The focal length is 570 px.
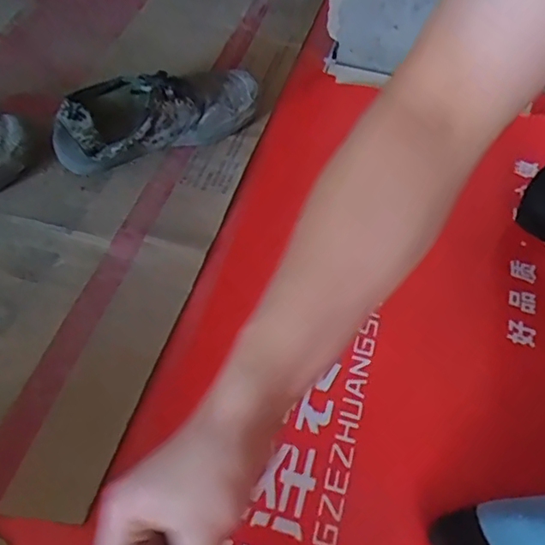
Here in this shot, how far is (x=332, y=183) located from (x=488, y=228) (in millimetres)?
412

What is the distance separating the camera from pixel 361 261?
347 mm

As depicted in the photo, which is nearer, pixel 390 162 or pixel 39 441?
pixel 390 162

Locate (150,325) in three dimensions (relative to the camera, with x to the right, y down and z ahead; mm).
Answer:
(-123, 53, 568)

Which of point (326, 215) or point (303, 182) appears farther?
point (303, 182)

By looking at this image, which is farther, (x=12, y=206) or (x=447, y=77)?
(x=12, y=206)

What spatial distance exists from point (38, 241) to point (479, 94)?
486 millimetres

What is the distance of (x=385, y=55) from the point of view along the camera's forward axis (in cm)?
81.3

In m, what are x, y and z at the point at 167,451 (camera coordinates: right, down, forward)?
(-0.060, 0.103, 0.325)

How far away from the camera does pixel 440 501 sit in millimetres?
497

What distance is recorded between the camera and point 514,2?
322 mm

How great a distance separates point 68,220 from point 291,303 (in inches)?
16.59

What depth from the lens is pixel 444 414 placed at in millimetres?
541

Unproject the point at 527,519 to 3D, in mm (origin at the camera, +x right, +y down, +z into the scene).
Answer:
(203, 197, 450)

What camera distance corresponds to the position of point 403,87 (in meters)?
0.35

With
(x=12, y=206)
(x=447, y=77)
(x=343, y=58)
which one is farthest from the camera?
(x=343, y=58)

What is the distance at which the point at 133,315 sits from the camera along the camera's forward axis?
22.57 inches

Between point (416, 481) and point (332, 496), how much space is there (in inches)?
3.07

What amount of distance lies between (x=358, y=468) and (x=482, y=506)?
0.11 metres

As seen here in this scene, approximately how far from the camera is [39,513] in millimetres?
475

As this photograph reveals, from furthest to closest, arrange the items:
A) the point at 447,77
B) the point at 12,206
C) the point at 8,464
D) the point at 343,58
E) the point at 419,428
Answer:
1. the point at 343,58
2. the point at 12,206
3. the point at 419,428
4. the point at 8,464
5. the point at 447,77

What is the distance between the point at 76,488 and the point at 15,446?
65 millimetres

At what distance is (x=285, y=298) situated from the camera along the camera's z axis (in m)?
0.35
